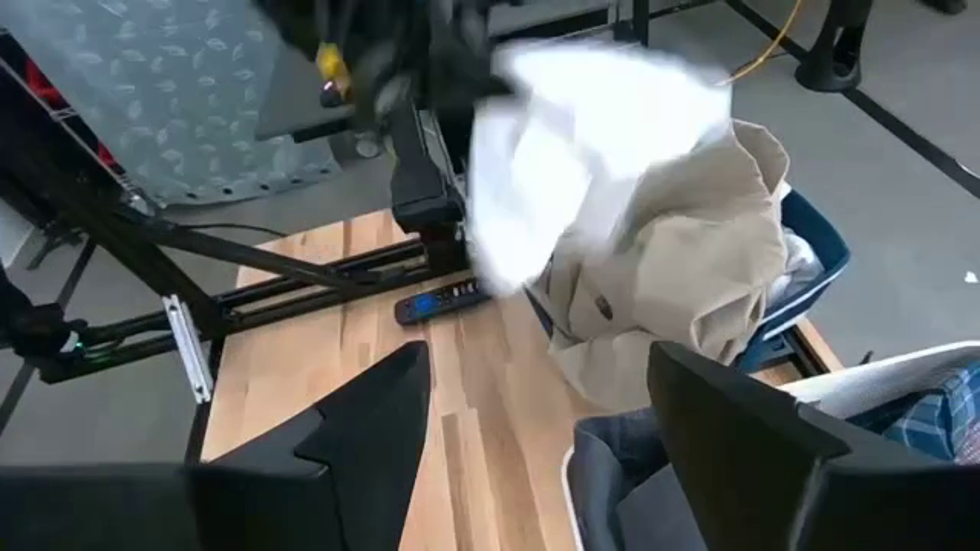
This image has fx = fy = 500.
Query: In the gripper frame, how far must I translate up or down so I'm aligned with the grey garment at (x=634, y=515)?
Result: 17 cm down
Query: Is the grey garment at (x=634, y=515) further left than the gripper is? True or false?
Result: False
Query: How far forward must the end effector still travel before its fingertips come level with the grey garment at (x=634, y=515)?
Result: 12 cm
